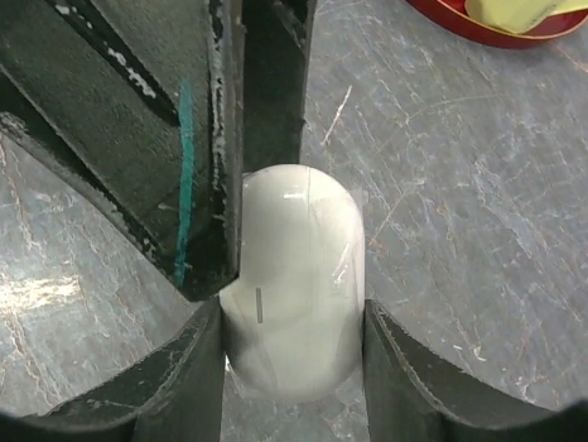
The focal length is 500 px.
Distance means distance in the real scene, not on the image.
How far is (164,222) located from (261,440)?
24.9 centimetres

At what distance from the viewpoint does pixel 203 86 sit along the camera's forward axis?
8.6 cm

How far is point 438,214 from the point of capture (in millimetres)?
407

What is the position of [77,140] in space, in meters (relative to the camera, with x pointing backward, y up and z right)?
(-0.092, 0.015, -0.040)

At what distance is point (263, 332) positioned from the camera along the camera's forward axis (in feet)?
0.41

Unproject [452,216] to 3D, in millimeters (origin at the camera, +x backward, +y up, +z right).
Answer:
(-411, 3, 132)

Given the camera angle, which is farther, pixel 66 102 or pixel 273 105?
pixel 273 105

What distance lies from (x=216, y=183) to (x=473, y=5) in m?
0.48

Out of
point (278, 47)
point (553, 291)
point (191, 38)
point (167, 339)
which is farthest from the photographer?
point (553, 291)

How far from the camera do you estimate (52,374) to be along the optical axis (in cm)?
28.4

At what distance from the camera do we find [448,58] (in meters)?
0.48

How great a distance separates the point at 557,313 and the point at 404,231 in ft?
0.50

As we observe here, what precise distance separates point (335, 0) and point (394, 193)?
0.20 meters

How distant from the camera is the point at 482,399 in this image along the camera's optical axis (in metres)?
0.08

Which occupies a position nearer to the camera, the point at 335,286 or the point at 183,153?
the point at 183,153

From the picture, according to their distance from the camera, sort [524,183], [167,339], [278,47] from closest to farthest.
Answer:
1. [278,47]
2. [167,339]
3. [524,183]

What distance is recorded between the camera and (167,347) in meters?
0.11

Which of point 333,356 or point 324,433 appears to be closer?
point 333,356

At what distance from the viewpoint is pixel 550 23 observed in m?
0.50

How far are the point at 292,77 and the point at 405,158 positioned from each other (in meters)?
0.27

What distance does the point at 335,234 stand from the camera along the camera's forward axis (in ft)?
0.40

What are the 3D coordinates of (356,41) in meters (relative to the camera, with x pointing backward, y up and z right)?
(-0.450, 0.161, 0.056)

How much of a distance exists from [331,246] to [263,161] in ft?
0.22
